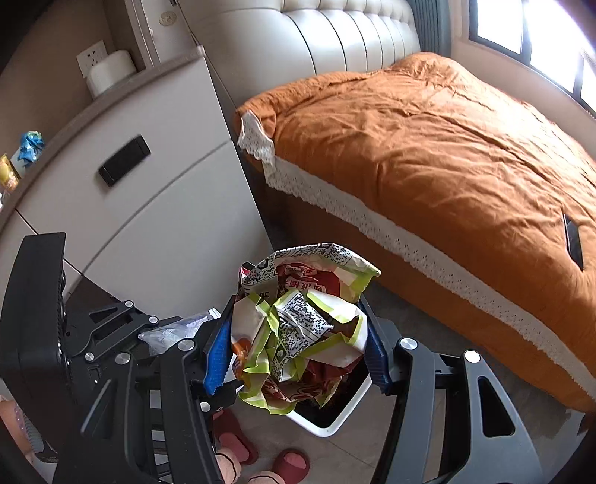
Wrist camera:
Query: Depth reading at the spot at <462, 162>? Answer in a sentence.
Result: Seen from the camera, the spot at <462, 162> lies at a depth of 39.5 centimeters.
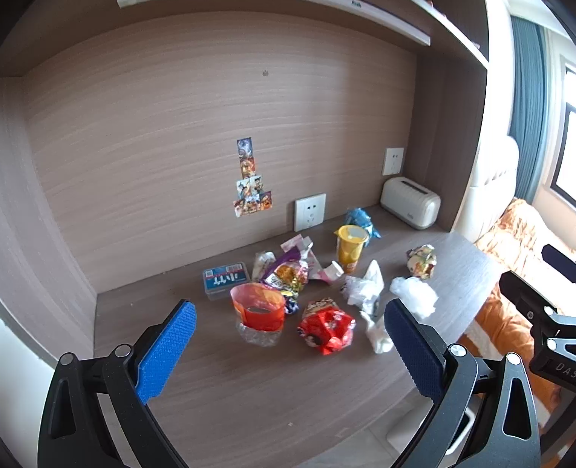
Query: Depth reading at the spot at <428, 69>? Answer in a sentence.
Result: Seen from the camera, the spot at <428, 69> lies at a depth of 44.0 centimeters.
